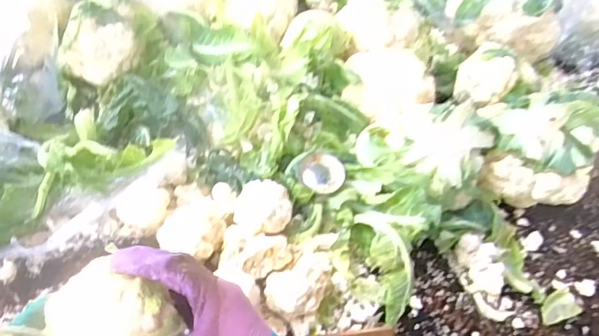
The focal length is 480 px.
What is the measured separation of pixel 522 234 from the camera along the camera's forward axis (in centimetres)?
75.2

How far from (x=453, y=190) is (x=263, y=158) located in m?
0.267

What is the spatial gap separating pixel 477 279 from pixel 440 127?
0.215 meters

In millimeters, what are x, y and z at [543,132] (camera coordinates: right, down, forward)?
(343, -48, 713)

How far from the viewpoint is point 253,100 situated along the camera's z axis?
2.419ft

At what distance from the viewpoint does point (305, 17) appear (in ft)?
2.847

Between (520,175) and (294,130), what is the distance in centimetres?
33.3

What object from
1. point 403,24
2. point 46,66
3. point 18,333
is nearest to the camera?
point 18,333

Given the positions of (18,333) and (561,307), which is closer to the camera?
(18,333)

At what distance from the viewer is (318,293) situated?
557 millimetres

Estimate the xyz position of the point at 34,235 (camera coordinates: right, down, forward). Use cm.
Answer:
(-33.7, 8.5, 58.1)

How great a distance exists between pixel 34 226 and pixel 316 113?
432 millimetres

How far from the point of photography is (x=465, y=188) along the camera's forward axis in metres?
0.681

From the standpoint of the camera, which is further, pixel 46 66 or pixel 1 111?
pixel 46 66

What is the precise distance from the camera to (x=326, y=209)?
66.4 cm

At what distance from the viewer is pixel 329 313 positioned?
57.9 cm

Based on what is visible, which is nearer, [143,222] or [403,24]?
[143,222]

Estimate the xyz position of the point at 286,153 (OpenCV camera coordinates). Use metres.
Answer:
(-0.021, -0.020, 0.718)

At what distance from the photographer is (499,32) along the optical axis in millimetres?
1002

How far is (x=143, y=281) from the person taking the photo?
13.70 inches

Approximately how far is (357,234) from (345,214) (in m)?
0.033

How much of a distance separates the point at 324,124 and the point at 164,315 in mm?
466

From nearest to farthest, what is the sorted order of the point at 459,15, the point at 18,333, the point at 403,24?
the point at 18,333 < the point at 403,24 < the point at 459,15
